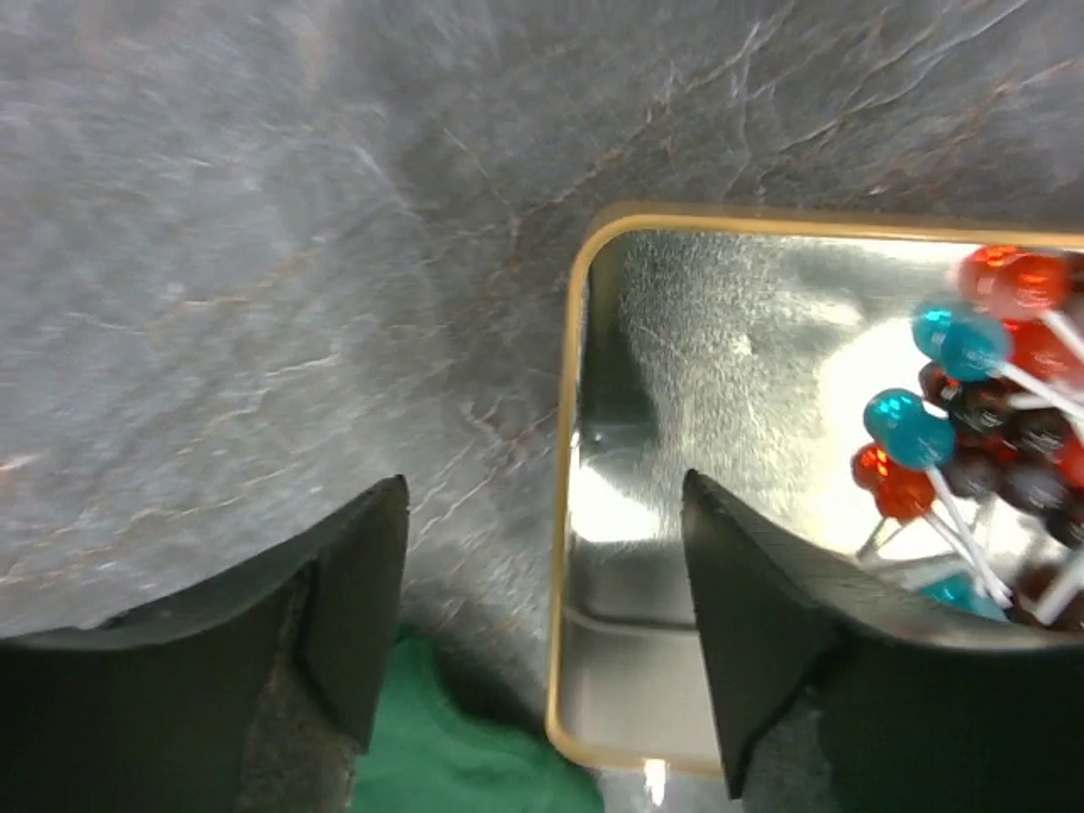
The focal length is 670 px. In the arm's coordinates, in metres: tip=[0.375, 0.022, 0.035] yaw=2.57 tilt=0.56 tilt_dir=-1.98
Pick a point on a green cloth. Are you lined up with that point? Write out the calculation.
Green cloth: pixel (459, 764)
Going straight down, the gripper lands at: (555, 449)
Error right in the picture ≈ -0.025 m
Error up in the picture ≈ -0.086 m
Picture right, in the arm's axes = (cos(yaw), sin(yaw)) = (cos(2.57), sin(2.57)) = (-0.841, 0.541)
Picture up, in the arm's axes = (-sin(yaw), cos(yaw)) = (-0.541, -0.841)
Move = error right × picture right + error up × picture up = -0.025 × (-0.841, 0.541) + (-0.086) × (-0.541, -0.841) = (0.068, 0.059) m
Goal = tip + move = (0.375, 0.022) + (0.068, 0.059) = (0.443, 0.081) m
Length of the move = √(0.068² + 0.059²) = 0.090 m
Lined up (within 0.02 m)? 0.090 ≥ 0.02, so no
